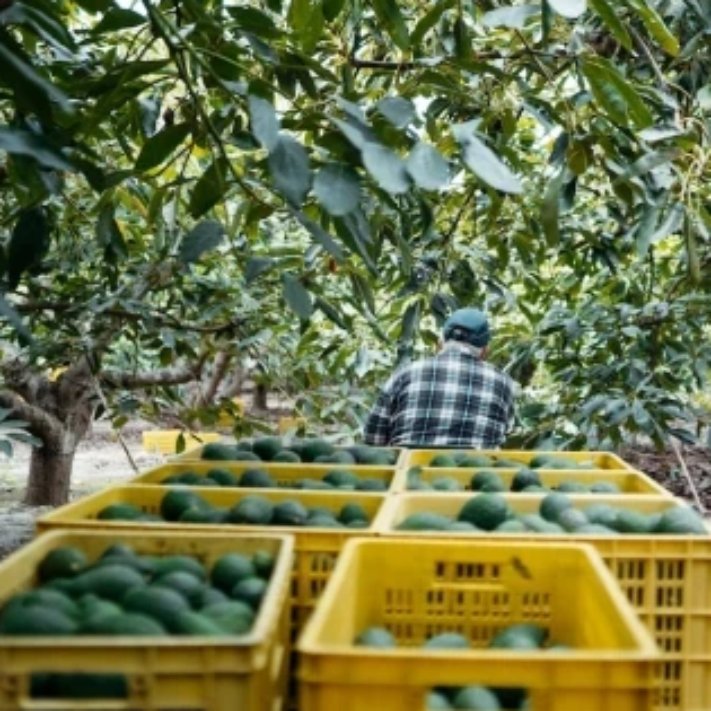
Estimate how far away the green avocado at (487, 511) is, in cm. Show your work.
Endpoints: (458, 513), (511, 513)
Actual size ≈ 9.3 cm
Size in pixels = 511 - 458 = 53 px
Focal length ≈ 1010 px
Depth = focal length · actual size / size in pixels = 1010 · 9.3 / 53 = 177.2 cm
